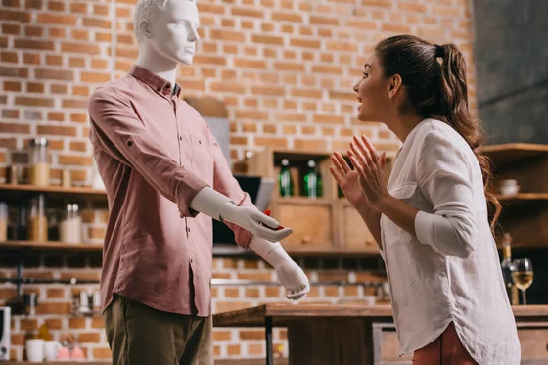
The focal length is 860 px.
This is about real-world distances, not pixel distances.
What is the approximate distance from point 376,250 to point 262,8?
1.71 meters

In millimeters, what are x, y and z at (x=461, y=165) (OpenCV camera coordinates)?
(359, -32, 1651)

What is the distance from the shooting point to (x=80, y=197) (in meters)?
4.78

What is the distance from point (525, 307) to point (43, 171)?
2841 mm

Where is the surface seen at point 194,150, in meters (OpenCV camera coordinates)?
(-0.19, -0.08, 2.04)

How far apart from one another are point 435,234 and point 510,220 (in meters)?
4.12

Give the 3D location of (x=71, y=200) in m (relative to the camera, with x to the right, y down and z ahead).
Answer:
(-1.13, 0.10, 4.84)

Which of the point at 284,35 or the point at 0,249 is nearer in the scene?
the point at 0,249

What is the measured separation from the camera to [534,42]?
5.43 meters

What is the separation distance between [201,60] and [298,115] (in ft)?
2.34

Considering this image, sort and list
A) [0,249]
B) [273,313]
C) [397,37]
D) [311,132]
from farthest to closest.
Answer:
[311,132]
[0,249]
[273,313]
[397,37]

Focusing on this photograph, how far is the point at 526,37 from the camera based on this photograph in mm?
5509

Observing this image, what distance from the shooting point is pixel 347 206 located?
5128mm

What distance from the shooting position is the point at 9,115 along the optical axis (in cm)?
485

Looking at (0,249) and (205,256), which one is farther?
(0,249)

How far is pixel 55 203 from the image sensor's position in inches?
190

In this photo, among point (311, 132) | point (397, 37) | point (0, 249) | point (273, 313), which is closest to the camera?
point (397, 37)

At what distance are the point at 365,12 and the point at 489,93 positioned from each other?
3.27 ft

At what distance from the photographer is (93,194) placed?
4712 millimetres

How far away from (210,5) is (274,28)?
44 centimetres

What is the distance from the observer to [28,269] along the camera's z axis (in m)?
4.75

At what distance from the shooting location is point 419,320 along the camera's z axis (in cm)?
164

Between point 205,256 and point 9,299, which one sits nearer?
point 205,256
